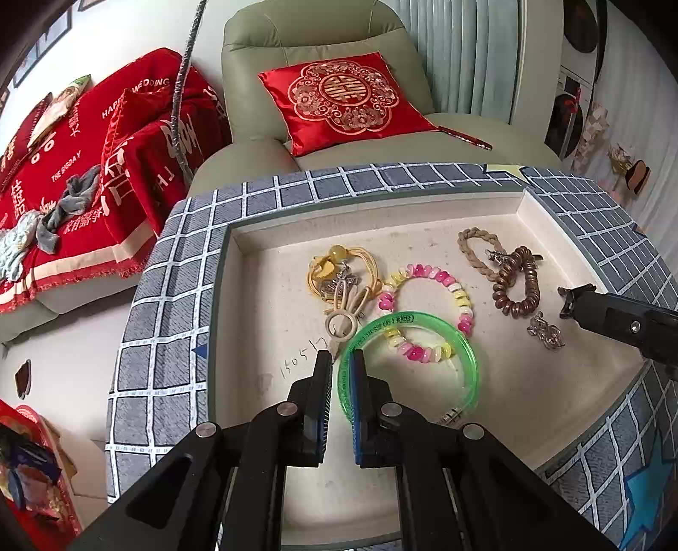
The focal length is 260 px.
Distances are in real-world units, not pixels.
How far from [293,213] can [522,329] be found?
7.46 inches

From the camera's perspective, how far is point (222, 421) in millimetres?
105

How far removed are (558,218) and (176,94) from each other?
0.673 m

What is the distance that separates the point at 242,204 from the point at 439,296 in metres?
0.225

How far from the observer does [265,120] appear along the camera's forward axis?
2.356ft

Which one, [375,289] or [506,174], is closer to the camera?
[375,289]

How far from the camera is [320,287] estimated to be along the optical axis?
173 mm

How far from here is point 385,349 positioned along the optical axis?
149 millimetres

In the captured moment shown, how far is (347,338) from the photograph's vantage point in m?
0.150

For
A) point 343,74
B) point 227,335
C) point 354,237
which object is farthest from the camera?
point 343,74

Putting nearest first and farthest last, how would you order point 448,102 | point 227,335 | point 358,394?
1. point 358,394
2. point 227,335
3. point 448,102

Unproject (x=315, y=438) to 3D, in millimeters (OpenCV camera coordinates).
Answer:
(-7, 49, 68)

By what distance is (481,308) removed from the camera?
0.529 ft

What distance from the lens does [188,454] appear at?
0.168ft

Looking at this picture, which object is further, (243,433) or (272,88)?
(272,88)

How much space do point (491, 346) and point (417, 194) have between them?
132 millimetres

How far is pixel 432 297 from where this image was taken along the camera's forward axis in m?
0.170

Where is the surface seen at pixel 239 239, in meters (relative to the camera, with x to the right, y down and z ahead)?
(-0.079, -0.029, 0.199)

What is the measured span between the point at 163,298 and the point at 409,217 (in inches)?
8.90

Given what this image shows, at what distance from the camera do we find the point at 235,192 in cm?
29.0

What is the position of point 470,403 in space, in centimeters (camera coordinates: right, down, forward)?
(7.1, 6.8, 11.7)

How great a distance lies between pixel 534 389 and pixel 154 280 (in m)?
0.315

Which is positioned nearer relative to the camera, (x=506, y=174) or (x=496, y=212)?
(x=496, y=212)
